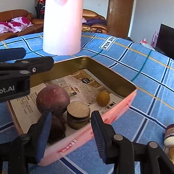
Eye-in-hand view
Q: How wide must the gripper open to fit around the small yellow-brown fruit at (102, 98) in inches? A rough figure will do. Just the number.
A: 1
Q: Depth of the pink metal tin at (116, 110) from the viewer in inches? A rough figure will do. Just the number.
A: 6
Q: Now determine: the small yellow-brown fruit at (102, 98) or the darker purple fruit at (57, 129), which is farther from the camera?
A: small yellow-brown fruit
